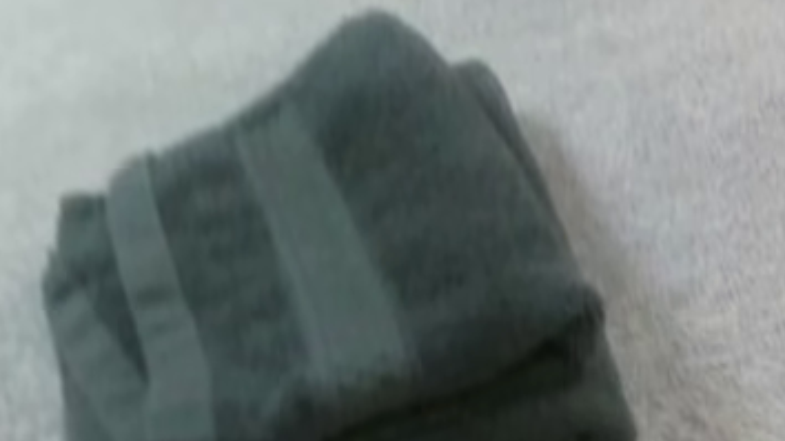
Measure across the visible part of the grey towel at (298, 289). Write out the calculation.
Actual size ≈ 15.9 cm
Edge pixels: (59, 355), (558, 219)
Apparent size = √((558 − 59)² + (355 − 219)²) = 517 px
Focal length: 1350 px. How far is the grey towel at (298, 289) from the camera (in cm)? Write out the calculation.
Distance from the camera = focal length × actual size ÷ apparent size = 1350 × 15.9 ÷ 517 = 41.5 cm
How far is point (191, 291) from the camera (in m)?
0.418
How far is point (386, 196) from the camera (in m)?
0.414
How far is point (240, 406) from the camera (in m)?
0.379
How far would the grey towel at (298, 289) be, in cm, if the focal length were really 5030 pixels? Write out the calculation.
Distance from the camera = focal length × actual size ÷ apparent size = 5030 × 15.9 ÷ 517 = 154.7 cm
